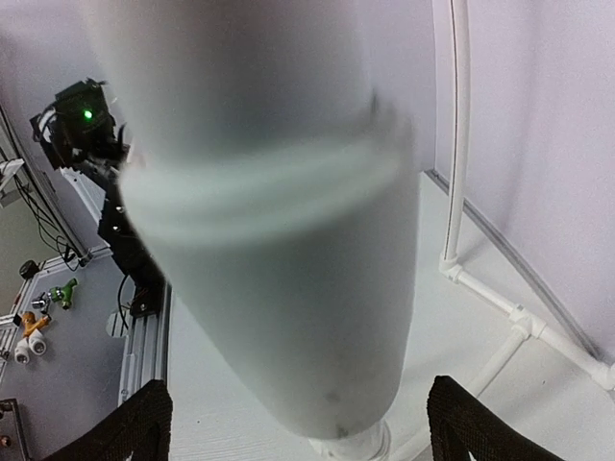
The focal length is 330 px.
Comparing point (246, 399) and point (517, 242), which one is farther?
point (517, 242)

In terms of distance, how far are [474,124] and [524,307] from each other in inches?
16.58

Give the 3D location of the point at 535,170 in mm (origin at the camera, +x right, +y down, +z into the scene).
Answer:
(441, -114, 508)

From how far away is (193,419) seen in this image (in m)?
0.460

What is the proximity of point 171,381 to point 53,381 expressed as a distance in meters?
0.312

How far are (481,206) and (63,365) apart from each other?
3.412 ft

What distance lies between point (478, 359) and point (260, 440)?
359 mm

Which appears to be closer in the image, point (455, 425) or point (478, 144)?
point (455, 425)

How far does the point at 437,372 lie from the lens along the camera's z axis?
0.453 metres

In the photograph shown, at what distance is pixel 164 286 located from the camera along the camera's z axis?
2.304 ft

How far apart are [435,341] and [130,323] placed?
60.2 centimetres

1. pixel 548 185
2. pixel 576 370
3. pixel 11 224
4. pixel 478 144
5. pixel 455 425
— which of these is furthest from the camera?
pixel 11 224

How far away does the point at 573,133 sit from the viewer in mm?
391

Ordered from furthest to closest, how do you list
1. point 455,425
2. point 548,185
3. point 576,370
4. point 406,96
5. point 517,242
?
point 406,96 > point 517,242 > point 548,185 > point 576,370 > point 455,425

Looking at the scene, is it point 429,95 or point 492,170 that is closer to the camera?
point 492,170

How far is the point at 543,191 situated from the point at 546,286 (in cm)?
18.9

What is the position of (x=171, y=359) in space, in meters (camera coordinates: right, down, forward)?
(-0.241, 0.240, 0.555)

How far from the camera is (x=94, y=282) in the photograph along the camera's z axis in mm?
754

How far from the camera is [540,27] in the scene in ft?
1.216

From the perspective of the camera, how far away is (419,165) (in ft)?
2.975

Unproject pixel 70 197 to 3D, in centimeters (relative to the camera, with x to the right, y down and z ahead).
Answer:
(-61.6, -9.1, 73.9)

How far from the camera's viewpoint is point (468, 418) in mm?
73

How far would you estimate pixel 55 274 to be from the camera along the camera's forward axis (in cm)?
81.4
